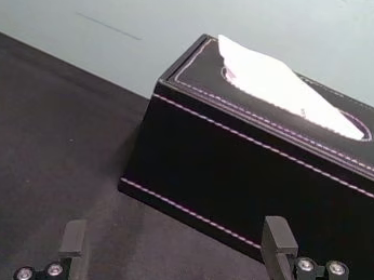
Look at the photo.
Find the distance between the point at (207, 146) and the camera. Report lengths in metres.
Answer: Around 0.275 metres.
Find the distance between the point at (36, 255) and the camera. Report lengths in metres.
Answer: Around 0.243 metres.
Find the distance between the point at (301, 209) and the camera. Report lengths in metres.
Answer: Around 0.277 metres.
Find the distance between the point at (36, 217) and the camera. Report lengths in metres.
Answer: Around 0.265 metres.
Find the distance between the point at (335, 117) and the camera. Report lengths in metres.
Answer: Around 0.298 metres.
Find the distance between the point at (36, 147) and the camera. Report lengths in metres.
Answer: Around 0.317 metres.
